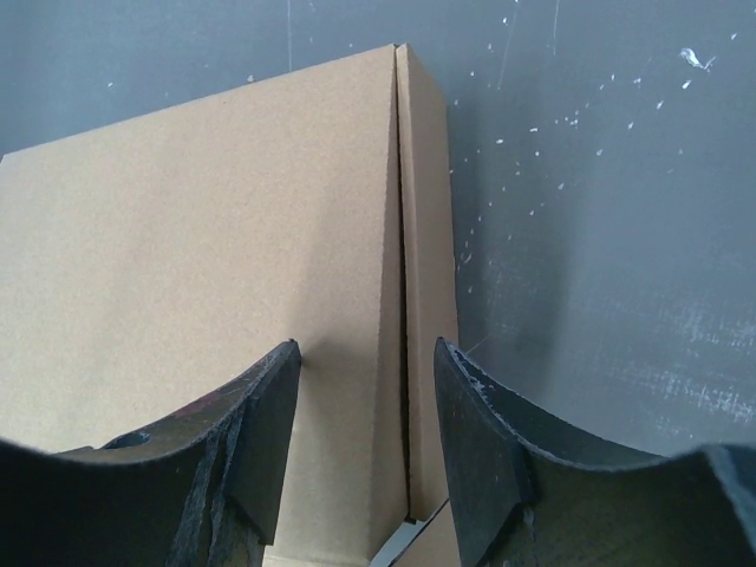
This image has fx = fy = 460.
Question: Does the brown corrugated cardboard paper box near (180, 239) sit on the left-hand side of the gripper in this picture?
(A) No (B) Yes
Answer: (B) Yes

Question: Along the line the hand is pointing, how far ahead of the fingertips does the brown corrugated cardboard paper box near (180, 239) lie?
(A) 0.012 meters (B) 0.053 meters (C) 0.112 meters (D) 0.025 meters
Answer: (B) 0.053 meters

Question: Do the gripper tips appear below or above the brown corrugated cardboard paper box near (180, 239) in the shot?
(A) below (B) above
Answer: (A) below

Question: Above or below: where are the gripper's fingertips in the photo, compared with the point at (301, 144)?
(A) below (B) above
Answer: (A) below

